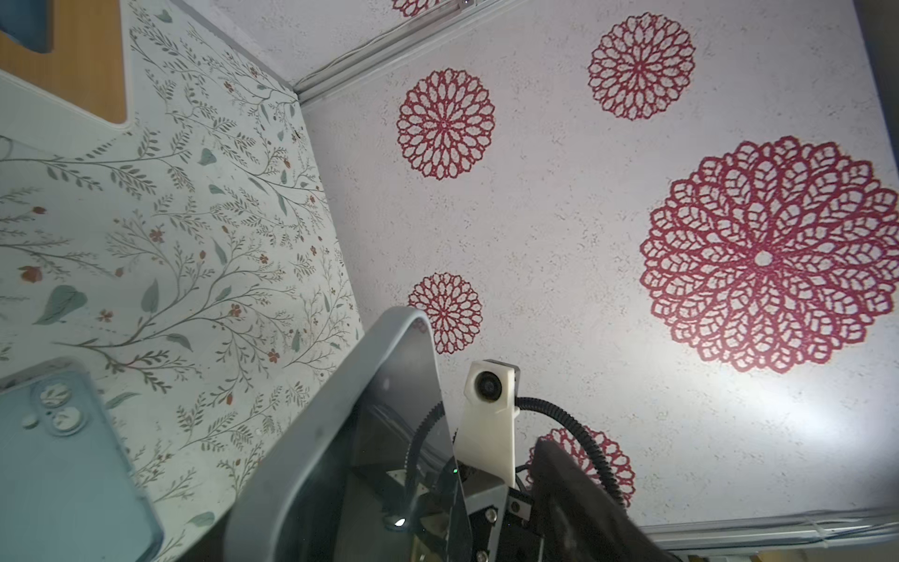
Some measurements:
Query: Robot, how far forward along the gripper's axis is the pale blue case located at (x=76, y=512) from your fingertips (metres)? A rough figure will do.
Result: 0.06 metres
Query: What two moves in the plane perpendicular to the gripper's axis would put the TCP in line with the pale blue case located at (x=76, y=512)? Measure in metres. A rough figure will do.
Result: 0.23 metres to the left / 0.14 metres down
